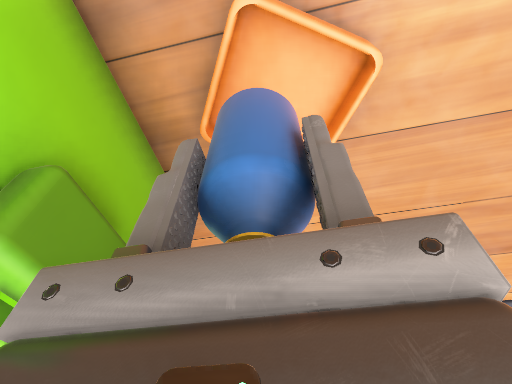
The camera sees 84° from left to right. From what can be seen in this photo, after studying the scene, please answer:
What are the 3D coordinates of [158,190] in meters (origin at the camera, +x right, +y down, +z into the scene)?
(-0.041, -0.001, 0.119)

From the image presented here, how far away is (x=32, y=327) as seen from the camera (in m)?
0.066

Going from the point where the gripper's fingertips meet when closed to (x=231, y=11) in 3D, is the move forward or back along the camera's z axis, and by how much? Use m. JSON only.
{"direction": "forward", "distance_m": 0.039}

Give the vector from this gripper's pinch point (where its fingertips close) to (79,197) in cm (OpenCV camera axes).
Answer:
(-9.5, 2.9, 0.3)

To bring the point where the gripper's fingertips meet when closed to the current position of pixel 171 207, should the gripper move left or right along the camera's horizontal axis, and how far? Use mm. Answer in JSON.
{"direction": "left", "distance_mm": 31}

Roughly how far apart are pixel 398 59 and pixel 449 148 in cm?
12.0

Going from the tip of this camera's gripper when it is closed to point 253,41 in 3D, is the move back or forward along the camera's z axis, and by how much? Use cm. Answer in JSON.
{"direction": "forward", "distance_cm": 7.4}

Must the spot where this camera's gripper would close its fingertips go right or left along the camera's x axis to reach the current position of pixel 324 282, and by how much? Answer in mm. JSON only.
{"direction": "right", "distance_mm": 16}

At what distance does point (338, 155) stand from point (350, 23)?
168 millimetres

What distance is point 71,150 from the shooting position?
187 mm

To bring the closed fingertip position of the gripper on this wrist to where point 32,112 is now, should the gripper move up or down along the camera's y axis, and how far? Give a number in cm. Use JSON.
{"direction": "up", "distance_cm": 2.0}

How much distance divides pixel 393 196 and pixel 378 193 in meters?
0.020

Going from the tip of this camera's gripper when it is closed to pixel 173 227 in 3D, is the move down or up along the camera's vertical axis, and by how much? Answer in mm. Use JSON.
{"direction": "down", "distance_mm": 39}

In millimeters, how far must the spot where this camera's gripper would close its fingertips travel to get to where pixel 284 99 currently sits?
43

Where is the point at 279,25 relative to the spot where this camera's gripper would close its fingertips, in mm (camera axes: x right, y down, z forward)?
(20, -103, 66)

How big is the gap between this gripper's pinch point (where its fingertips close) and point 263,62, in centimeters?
11.8

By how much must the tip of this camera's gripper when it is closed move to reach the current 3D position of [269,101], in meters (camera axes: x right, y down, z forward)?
(0.010, -0.025, 0.008)

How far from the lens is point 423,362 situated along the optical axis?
4.4 centimetres

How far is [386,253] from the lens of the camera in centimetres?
6.0

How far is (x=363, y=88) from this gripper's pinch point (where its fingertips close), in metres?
0.126
